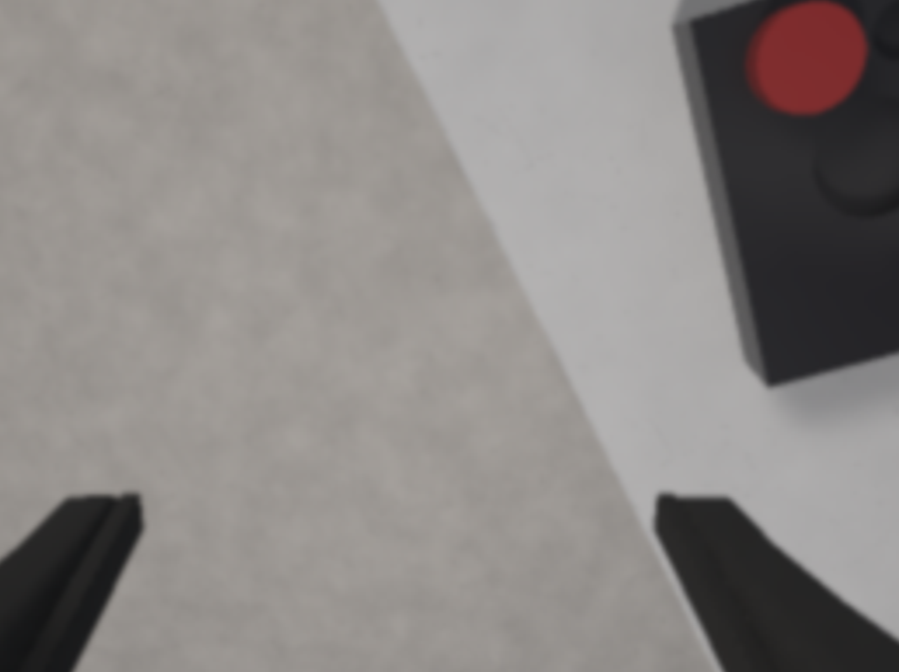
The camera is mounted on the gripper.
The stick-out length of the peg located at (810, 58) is 1.8 cm.
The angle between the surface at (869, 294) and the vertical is 90 degrees.
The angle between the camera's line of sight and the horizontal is 75 degrees.
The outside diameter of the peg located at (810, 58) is 4.3 cm.
